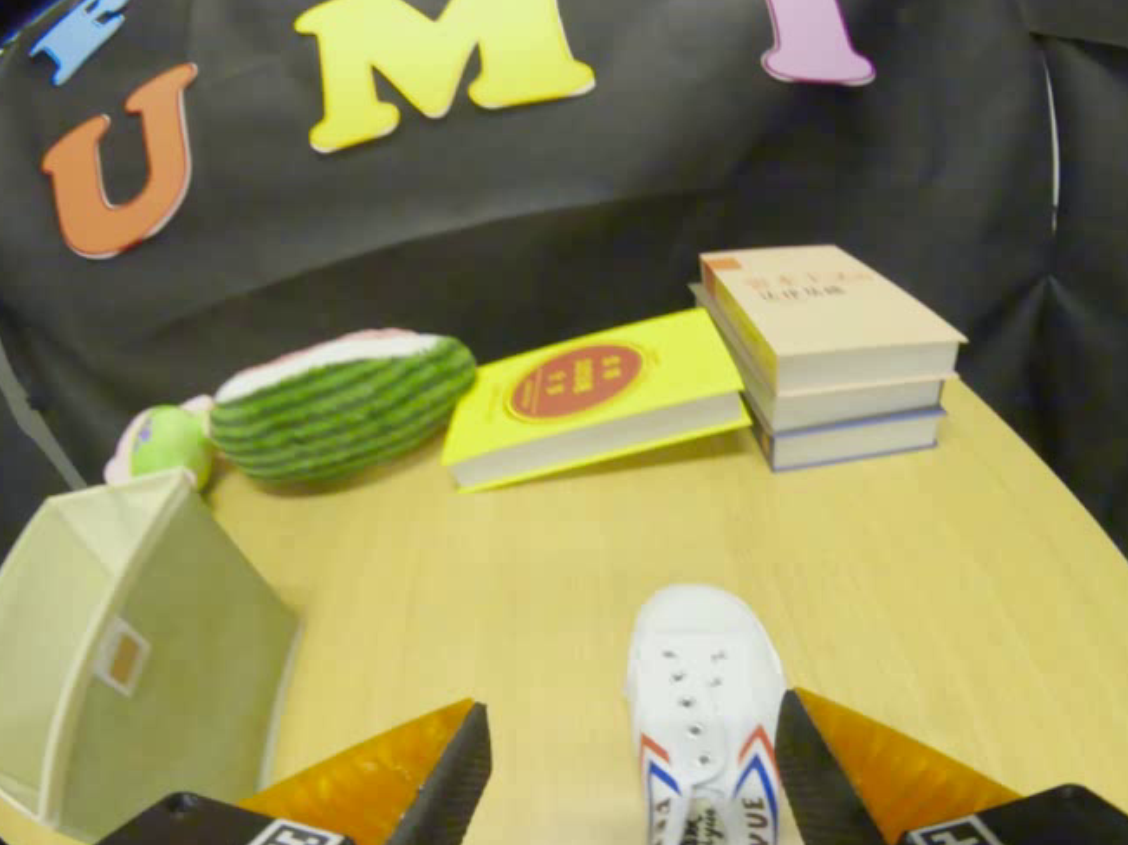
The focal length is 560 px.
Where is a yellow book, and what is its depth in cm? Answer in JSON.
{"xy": [624, 390], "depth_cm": 46.7}
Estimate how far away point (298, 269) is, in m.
0.60
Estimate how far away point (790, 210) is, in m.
0.64
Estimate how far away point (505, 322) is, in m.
0.70
